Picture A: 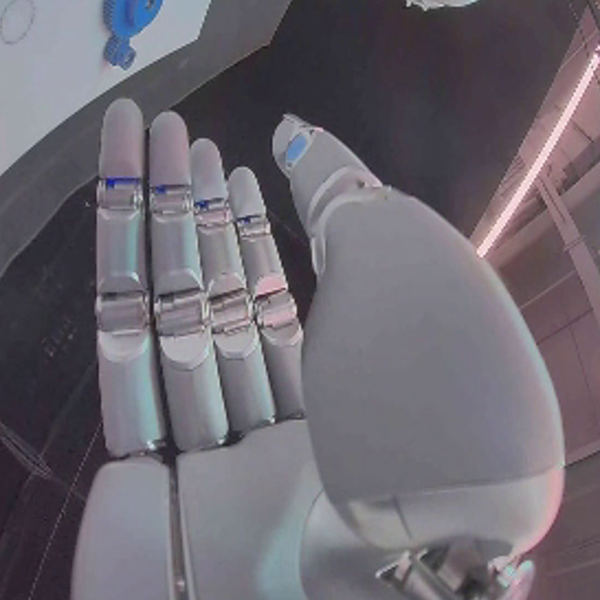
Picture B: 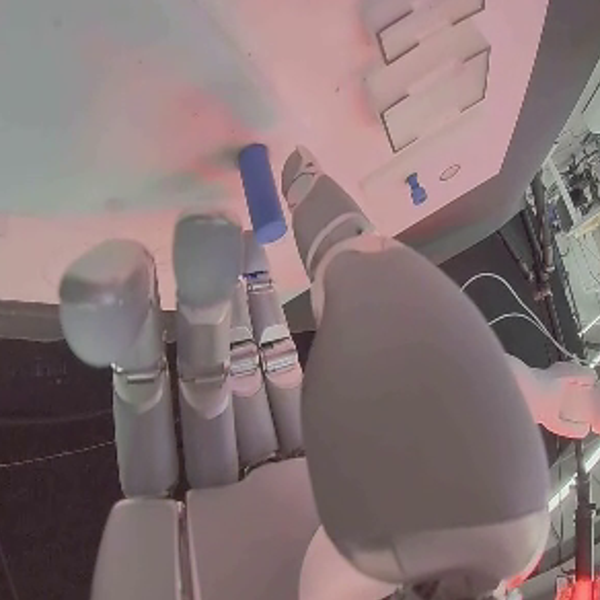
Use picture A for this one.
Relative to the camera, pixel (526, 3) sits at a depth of 593 mm.
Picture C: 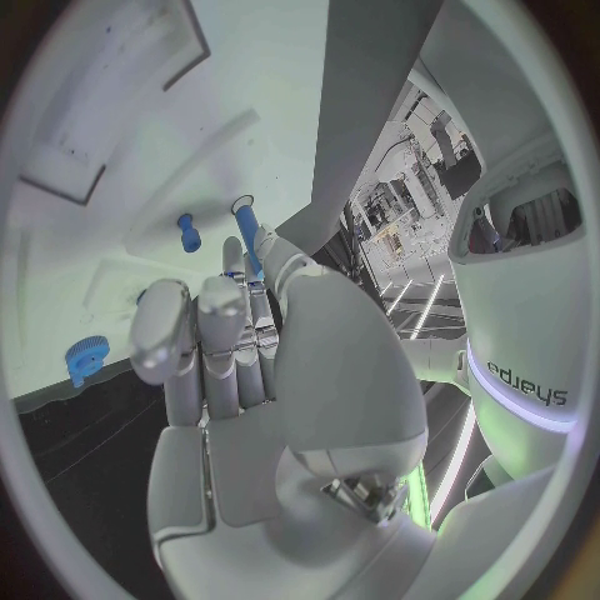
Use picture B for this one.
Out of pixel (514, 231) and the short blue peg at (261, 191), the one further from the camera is pixel (514, 231).
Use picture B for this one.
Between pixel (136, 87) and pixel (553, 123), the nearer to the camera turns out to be pixel (136, 87).
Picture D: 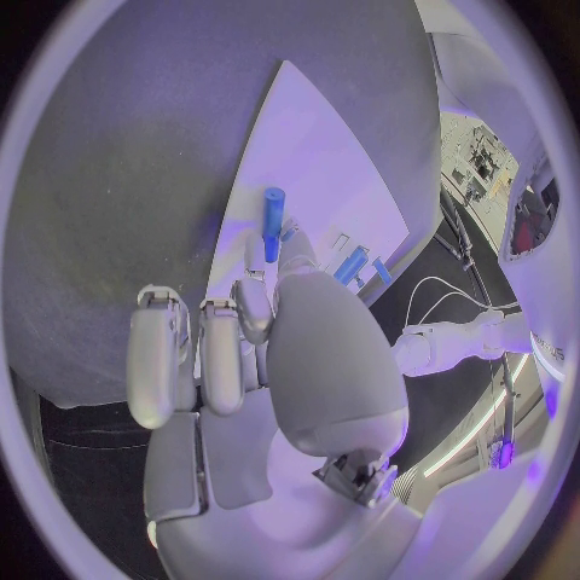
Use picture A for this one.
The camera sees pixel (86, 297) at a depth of 666 mm.
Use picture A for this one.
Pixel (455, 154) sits 985 mm from the camera.
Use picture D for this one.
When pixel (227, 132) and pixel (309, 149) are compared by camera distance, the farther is pixel (309, 149).
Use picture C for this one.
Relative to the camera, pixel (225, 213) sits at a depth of 133 mm.
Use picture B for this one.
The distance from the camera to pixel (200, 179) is 156 mm.
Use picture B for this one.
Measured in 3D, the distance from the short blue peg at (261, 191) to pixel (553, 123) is 361 mm.
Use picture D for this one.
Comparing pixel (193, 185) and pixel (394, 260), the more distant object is pixel (394, 260).
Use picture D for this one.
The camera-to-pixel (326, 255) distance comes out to 180 mm.
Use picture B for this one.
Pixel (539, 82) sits 151 mm from the camera.
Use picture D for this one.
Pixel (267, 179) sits 100 mm from the camera.
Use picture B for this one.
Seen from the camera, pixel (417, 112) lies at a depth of 131 mm.
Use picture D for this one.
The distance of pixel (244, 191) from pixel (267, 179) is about 17 mm.
